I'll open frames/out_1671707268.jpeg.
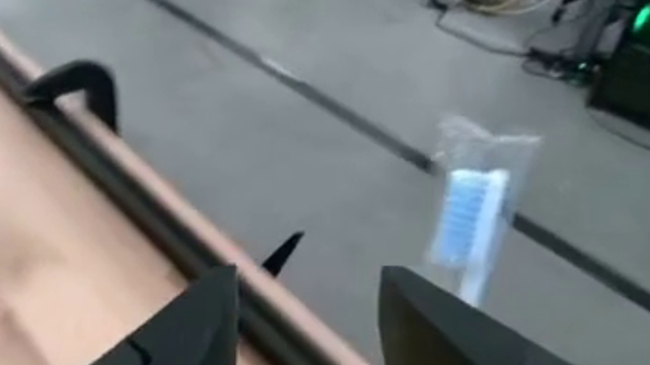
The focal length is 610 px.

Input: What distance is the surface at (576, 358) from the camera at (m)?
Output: roughly 1.49 m
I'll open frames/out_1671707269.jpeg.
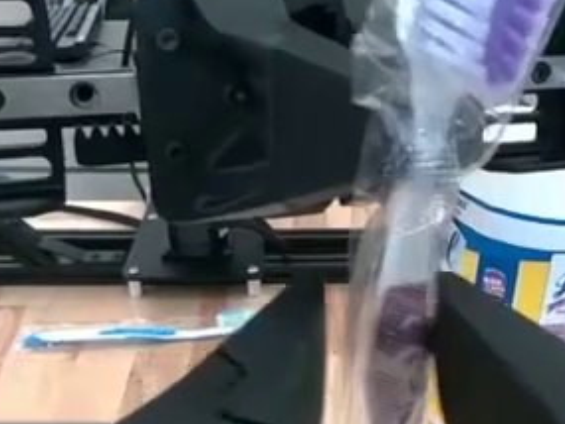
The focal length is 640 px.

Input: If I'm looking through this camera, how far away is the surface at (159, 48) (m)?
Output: roughly 0.15 m
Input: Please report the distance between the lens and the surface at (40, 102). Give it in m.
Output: roughly 0.16 m
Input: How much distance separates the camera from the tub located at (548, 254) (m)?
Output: roughly 0.34 m
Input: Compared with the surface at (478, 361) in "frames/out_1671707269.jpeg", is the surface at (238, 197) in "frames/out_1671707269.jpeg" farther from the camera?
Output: yes
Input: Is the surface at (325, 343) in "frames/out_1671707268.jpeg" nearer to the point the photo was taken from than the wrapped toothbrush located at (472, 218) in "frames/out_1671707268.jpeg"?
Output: no
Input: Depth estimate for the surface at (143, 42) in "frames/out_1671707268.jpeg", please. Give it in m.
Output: roughly 2.40 m
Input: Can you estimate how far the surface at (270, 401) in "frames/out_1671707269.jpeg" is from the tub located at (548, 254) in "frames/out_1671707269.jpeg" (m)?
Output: roughly 0.31 m
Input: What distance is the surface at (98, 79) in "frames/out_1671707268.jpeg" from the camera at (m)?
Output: roughly 0.49 m
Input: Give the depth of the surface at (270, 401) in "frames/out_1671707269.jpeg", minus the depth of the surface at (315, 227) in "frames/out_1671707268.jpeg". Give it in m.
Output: -1.64 m
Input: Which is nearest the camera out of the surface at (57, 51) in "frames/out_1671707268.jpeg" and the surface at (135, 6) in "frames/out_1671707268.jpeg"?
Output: the surface at (57, 51) in "frames/out_1671707268.jpeg"
